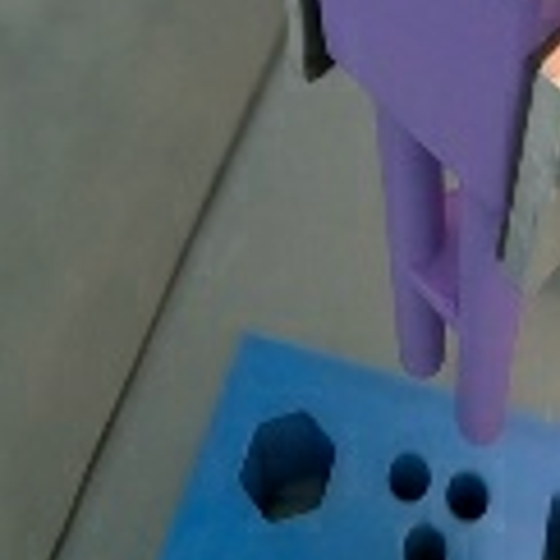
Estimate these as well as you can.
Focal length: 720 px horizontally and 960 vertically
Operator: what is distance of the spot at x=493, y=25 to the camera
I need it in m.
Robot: 0.115
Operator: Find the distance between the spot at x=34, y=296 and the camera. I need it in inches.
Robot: 15.5
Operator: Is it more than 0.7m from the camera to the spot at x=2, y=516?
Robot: no
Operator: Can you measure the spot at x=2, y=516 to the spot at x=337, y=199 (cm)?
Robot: 23.3
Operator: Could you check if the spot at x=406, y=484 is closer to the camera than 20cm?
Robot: no
